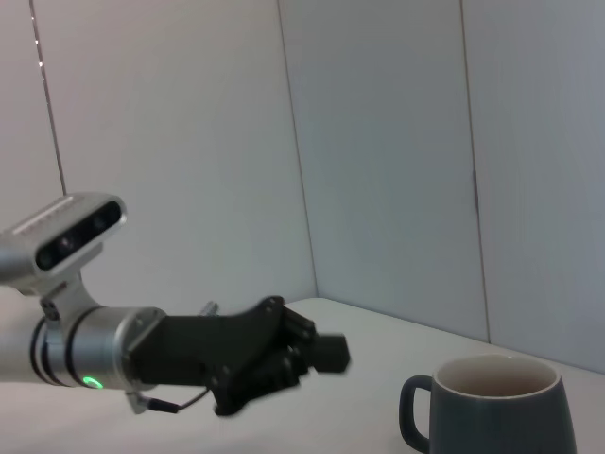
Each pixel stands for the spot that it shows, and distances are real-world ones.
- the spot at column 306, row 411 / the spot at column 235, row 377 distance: 18.3 centimeters
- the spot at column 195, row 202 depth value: 91.4 centimeters
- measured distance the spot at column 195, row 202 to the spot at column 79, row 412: 38.5 centimeters
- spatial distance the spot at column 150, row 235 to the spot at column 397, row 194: 38.3 centimeters
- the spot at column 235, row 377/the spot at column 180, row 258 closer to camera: the spot at column 235, row 377
